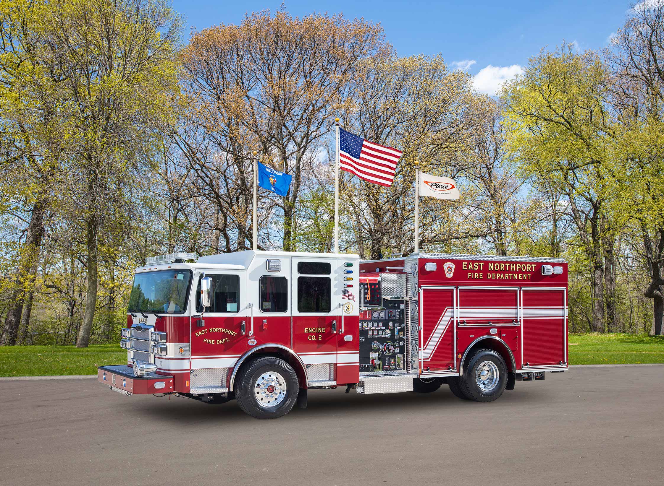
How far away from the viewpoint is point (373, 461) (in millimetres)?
7484

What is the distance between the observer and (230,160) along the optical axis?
33.1 metres

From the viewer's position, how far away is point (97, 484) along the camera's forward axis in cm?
638

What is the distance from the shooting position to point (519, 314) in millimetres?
12602

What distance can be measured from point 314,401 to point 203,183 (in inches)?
886

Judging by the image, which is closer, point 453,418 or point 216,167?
point 453,418

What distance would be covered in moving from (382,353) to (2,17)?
26.1 metres

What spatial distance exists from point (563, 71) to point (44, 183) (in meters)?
29.3

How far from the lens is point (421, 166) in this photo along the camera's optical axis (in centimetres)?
3123

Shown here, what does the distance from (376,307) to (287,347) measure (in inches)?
81.8

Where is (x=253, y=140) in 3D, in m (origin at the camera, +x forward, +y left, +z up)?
(30.77, 3.99, 5.20)

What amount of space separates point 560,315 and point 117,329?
28524 mm

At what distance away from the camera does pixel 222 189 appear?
3394 cm

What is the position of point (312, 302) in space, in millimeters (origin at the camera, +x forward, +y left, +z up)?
(10641, 337, -1052)

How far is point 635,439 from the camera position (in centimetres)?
881

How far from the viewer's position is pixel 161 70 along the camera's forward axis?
90.5 feet

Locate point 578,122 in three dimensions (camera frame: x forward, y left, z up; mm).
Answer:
(36375, -14779, 7213)

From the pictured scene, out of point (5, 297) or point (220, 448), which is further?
point (5, 297)

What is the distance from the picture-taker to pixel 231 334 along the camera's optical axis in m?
9.89

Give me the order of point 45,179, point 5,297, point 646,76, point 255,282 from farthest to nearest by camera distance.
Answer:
point 646,76, point 5,297, point 45,179, point 255,282

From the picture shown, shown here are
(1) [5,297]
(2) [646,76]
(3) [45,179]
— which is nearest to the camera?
(3) [45,179]

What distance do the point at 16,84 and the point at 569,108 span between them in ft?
97.3

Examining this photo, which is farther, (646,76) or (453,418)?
(646,76)
